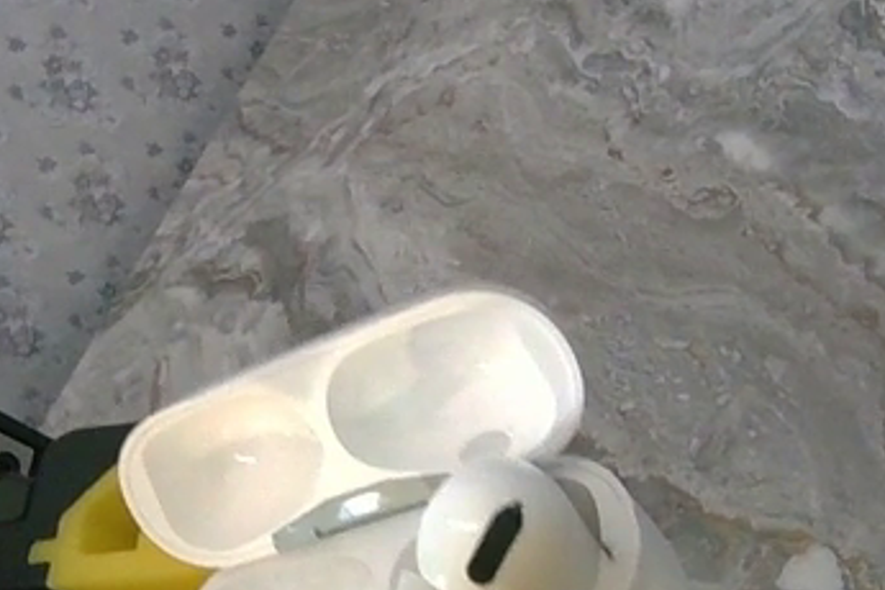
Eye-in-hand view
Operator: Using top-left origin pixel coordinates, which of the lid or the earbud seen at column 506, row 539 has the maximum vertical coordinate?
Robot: The earbud
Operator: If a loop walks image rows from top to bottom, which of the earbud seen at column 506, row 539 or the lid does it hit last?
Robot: The earbud
